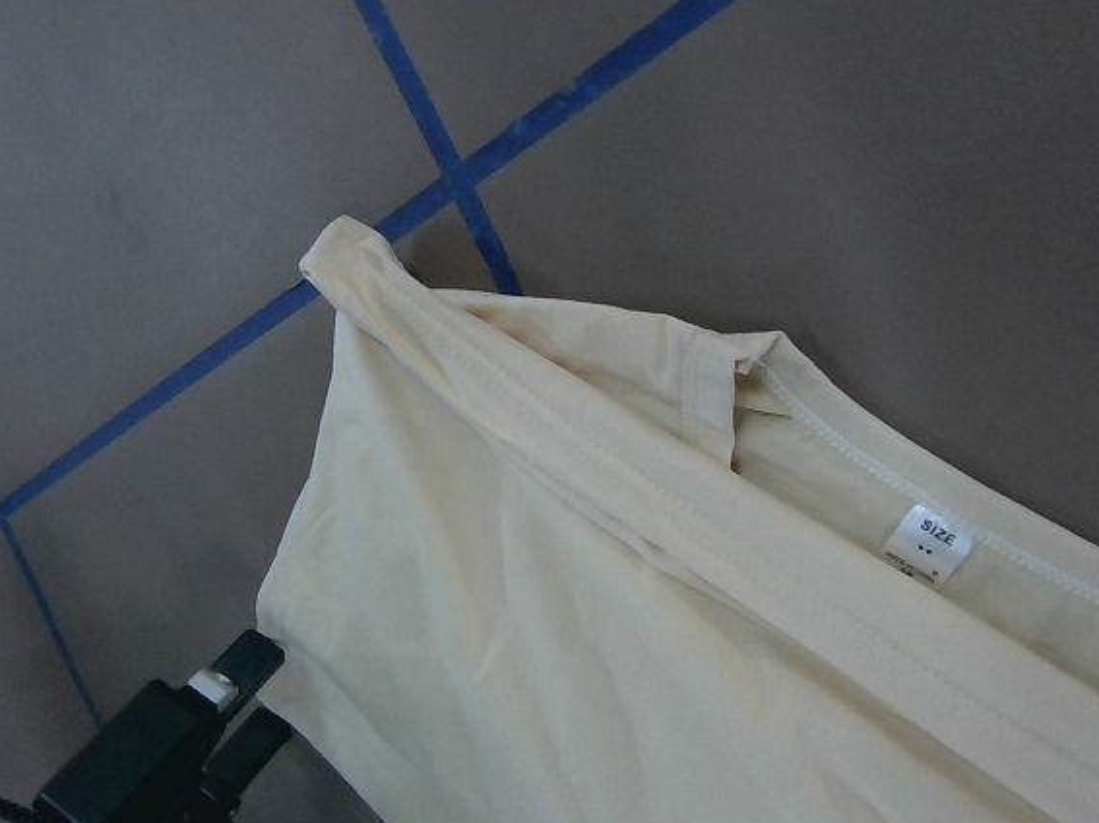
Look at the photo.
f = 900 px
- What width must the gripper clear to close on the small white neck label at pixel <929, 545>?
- 0.8 inches
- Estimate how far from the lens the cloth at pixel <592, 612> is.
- 13.0 inches
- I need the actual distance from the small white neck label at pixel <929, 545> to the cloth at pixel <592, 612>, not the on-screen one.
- 4.7 inches
